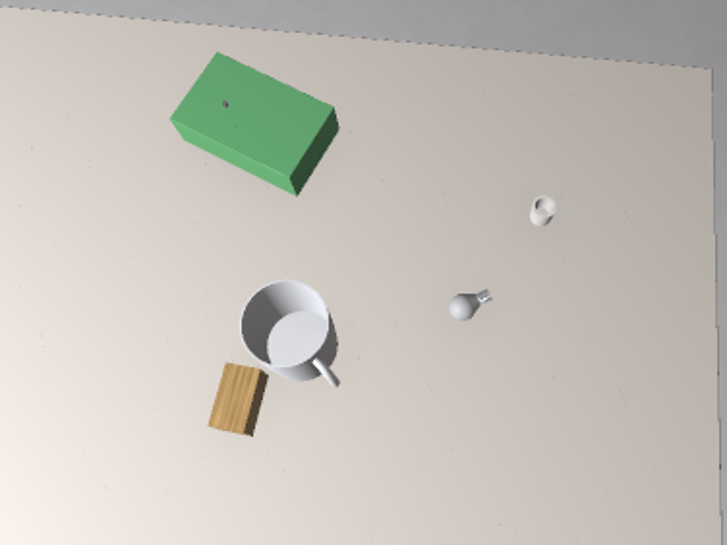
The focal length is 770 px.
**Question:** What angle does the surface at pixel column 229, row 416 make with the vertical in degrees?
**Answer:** 89

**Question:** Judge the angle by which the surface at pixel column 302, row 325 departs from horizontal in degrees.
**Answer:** 0

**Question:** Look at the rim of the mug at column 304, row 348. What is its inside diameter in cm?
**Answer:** 9

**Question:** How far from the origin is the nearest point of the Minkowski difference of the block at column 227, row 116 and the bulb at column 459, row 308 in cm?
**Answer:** 25

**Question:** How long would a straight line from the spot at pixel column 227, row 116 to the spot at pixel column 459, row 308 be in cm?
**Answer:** 39

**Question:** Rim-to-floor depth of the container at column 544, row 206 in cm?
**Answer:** 3

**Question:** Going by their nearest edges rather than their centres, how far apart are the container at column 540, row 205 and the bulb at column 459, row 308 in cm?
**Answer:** 11

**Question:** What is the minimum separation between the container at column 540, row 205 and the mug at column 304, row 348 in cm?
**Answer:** 29

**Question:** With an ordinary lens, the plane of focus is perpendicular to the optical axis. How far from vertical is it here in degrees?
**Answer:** 73

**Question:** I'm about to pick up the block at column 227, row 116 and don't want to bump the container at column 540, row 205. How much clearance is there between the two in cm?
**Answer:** 28

